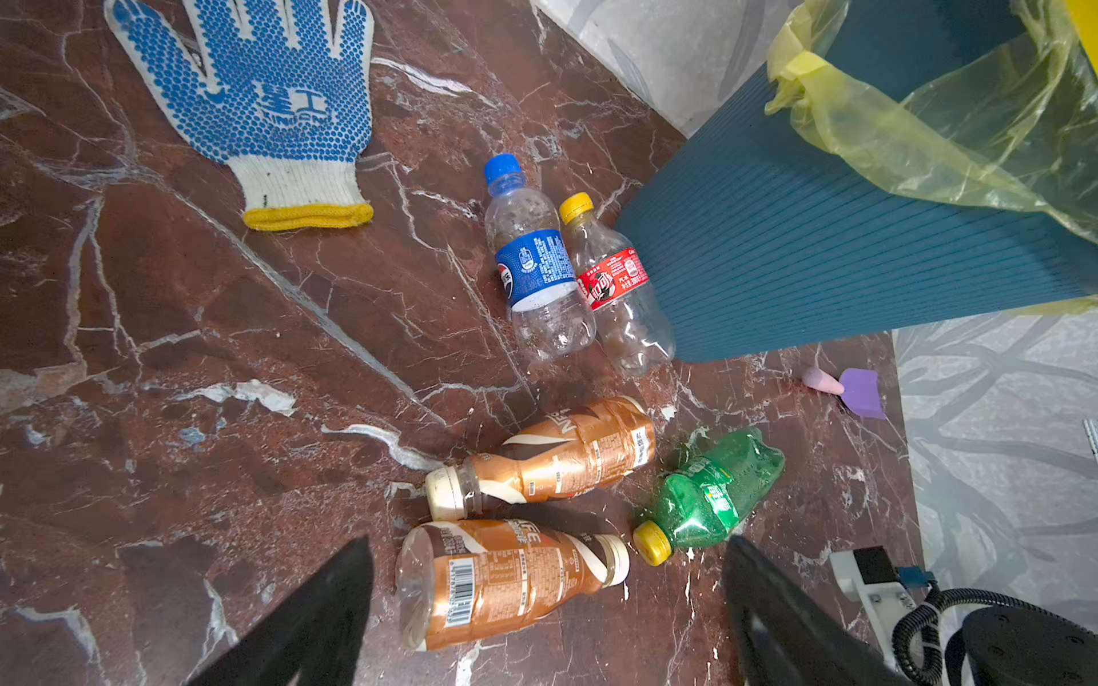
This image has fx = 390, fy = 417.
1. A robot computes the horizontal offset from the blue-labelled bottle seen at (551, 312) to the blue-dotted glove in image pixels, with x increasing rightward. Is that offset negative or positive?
negative
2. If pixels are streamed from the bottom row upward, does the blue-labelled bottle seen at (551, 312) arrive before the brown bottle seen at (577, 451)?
no
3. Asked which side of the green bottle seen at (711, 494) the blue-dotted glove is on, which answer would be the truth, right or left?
left
